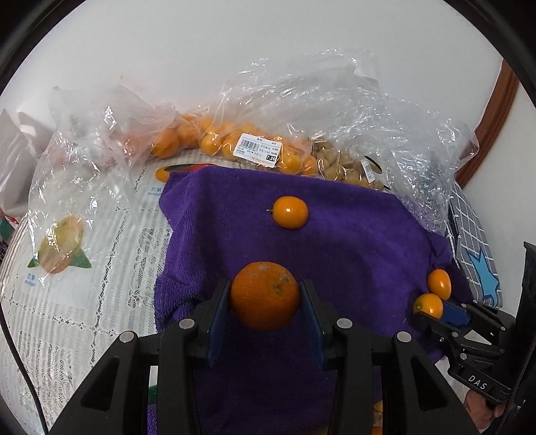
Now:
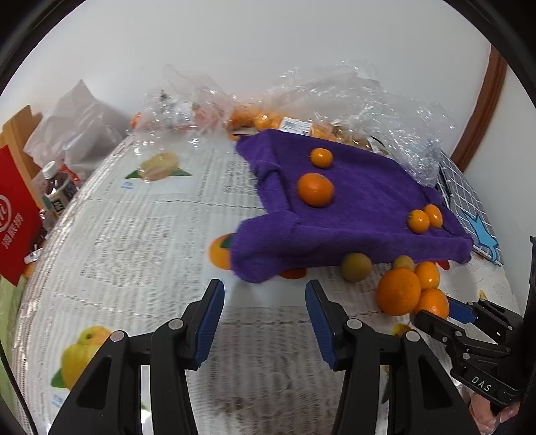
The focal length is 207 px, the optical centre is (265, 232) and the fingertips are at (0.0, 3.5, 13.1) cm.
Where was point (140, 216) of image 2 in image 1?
[44, 341]
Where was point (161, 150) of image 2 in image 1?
[66, 213]
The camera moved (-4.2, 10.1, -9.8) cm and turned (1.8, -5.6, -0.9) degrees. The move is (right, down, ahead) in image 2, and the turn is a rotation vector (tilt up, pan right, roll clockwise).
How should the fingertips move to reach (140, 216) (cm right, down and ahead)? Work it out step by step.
In image 1: (44, 341)
Lens distortion: too large to triangulate
Estimated depth ~ 17.9 cm
Right of the camera ~ -12.4 cm
Down from the camera ~ -1.6 cm
Offset = (right, down, depth) - fingertips = (-12.4, -1.6, 17.9) - (0.0, 3.5, 13.1) = (-12.4, -5.1, 4.8) cm
Between the fingers? no
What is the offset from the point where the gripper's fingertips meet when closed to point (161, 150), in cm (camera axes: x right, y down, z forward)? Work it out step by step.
In image 1: (66, 213)
Lens distortion: too large to triangulate
Estimated depth ~ 23.8 cm
Right of the camera ~ -14.1 cm
Down from the camera ~ -11.2 cm
Offset = (right, down, depth) - fingertips = (-14.1, -11.2, 23.8) - (0.0, 3.5, 13.1) = (-14.1, -14.7, 10.7) cm
Between the fingers? no
